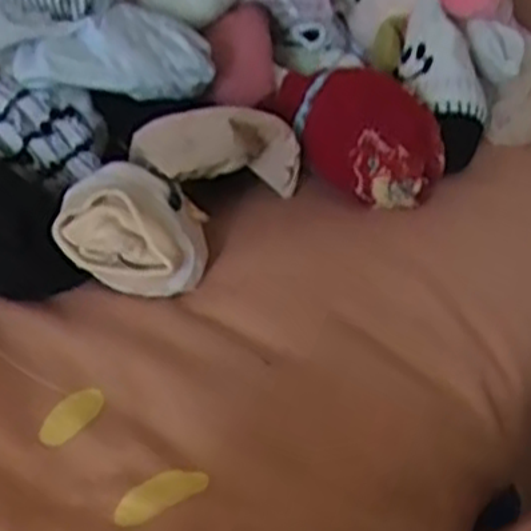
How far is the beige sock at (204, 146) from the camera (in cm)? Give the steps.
Edges: (133, 133), (300, 160)
True span ≈ 8.7 cm
Span in the image = √((300 − 133)² + (160 − 133)²) = 169 px
Focal length ≈ 890 px
Distance = focal length × true span ÷ span in the image = 890 × 8.7 ÷ 169 = 45.8 cm
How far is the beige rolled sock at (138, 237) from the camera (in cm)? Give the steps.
Edges: (50, 230), (203, 230)
True span ≈ 7.2 cm
Span in the image = 203 − 50 = 153 px
Distance = focal length × true span ÷ span in the image = 890 × 7.2 ÷ 153 = 41.9 cm
